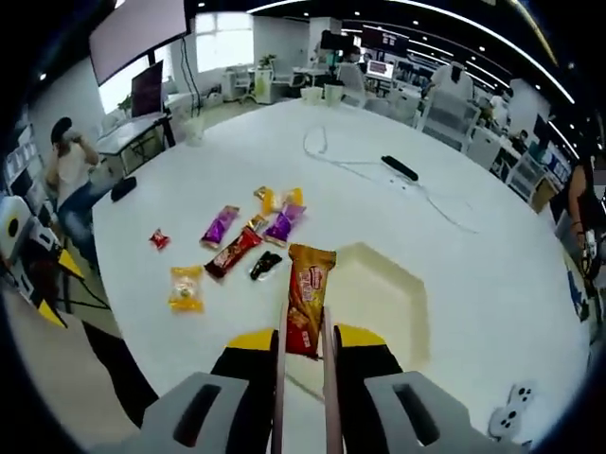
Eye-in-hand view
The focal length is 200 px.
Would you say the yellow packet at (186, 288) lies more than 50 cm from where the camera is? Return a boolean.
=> False
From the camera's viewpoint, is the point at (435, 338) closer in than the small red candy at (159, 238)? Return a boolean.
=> True
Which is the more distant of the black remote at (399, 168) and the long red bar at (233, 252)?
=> The black remote.
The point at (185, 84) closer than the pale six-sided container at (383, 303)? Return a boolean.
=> False
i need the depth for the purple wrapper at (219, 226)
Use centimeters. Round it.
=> Approx. 31 cm.
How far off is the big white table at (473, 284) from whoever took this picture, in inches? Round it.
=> Approx. 11 in.
